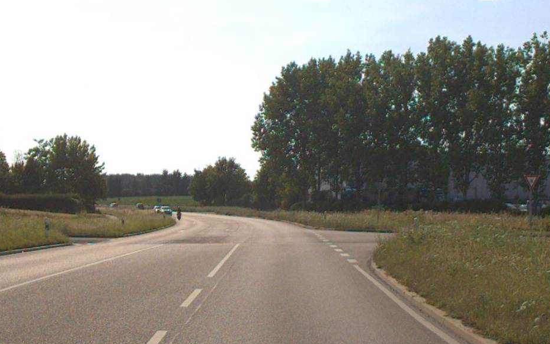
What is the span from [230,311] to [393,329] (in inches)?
113

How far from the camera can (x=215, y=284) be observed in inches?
744

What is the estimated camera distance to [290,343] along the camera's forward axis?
10841mm

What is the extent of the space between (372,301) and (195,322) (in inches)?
167

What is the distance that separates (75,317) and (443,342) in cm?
510

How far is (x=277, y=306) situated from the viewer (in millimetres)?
14981

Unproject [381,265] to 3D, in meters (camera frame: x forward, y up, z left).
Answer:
(23.05, -2.15, -2.57)

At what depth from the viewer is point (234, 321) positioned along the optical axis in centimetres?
1285

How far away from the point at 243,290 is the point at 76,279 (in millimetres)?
4295

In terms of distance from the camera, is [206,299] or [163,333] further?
[206,299]

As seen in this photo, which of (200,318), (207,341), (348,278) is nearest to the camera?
(207,341)

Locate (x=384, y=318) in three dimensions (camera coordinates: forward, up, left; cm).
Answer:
(1355, -198, -155)

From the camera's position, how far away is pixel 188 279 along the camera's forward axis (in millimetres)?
20174

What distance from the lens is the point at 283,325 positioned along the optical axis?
12562 mm

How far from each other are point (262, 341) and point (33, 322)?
3359 mm

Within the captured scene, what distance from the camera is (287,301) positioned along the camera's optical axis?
15.8 meters

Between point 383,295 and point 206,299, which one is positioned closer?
point 206,299

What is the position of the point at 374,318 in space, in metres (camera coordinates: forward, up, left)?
(13.50, -1.98, -1.40)

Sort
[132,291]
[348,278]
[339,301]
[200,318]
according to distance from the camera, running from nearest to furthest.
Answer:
1. [200,318]
2. [339,301]
3. [132,291]
4. [348,278]

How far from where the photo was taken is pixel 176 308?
1444 cm

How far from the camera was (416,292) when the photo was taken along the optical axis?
1666 cm

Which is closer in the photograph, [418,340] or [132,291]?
[418,340]

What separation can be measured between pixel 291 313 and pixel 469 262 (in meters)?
6.38
